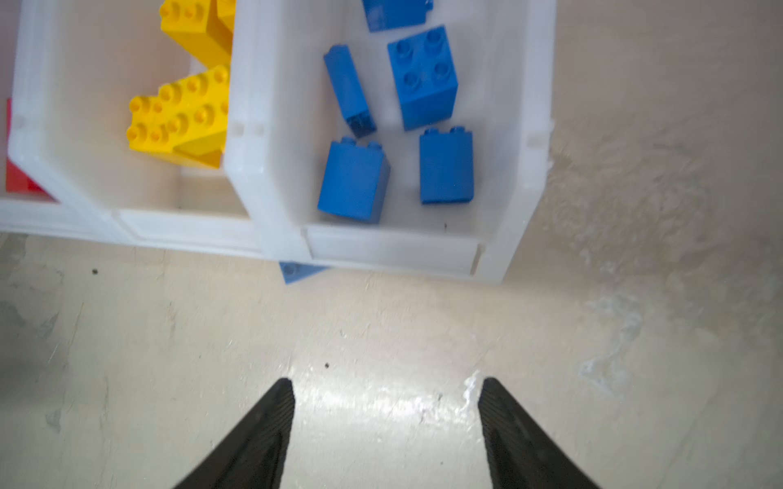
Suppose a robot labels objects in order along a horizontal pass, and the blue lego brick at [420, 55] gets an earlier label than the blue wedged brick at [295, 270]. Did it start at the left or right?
right
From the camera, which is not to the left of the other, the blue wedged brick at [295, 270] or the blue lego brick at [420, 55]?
the blue lego brick
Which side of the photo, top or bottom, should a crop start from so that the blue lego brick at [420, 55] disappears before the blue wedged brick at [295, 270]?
top
